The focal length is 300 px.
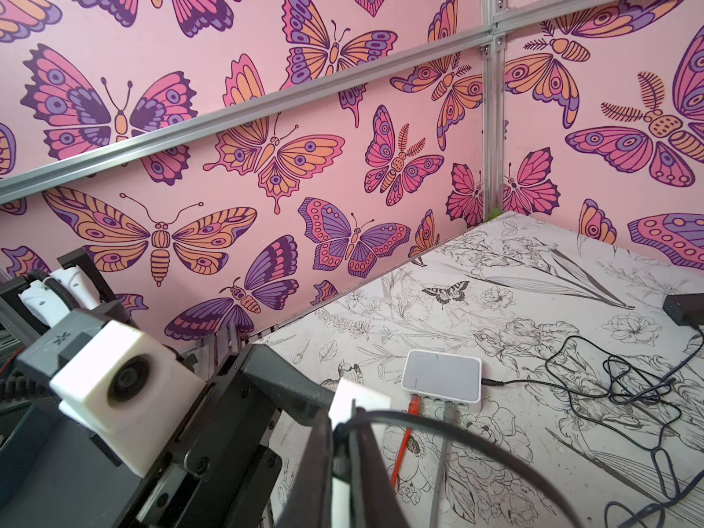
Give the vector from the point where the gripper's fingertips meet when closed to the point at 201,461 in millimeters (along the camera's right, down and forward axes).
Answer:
(-76, 51, 64)

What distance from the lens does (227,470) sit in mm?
171

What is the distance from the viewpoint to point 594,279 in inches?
20.84

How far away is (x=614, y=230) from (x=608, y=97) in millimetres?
226

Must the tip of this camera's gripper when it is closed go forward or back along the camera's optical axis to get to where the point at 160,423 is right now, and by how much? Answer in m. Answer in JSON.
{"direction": "forward", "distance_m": 0.057}

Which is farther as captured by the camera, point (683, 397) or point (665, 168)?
point (665, 168)

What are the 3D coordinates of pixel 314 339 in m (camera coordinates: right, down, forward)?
(-0.074, 0.136, 0.576)

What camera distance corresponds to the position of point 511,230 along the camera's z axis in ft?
2.30

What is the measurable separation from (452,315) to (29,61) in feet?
2.42

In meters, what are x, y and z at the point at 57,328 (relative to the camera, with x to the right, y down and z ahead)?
(-0.129, 0.026, 0.126)

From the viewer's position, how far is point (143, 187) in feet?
1.64

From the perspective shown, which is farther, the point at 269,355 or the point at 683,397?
the point at 683,397

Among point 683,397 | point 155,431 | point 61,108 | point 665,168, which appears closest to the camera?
point 155,431

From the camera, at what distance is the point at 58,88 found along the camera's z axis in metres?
0.42

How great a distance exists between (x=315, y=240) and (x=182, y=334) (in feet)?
1.13

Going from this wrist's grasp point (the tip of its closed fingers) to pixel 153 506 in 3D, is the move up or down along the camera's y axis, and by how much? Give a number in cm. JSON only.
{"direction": "down", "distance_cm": 6.6}

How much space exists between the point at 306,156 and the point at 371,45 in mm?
231

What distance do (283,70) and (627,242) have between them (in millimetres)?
700

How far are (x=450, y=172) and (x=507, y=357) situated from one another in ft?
1.48

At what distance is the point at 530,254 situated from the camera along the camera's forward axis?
2.027 ft

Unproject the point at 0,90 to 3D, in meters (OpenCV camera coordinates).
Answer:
(-0.496, -0.230, 0.393)

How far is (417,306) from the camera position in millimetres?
579

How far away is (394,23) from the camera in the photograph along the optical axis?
1.853 ft

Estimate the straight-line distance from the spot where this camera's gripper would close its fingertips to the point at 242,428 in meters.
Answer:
0.11

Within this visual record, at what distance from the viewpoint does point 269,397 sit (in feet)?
0.61

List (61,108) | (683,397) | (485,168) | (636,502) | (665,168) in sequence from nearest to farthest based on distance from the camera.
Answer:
(636,502), (683,397), (61,108), (665,168), (485,168)
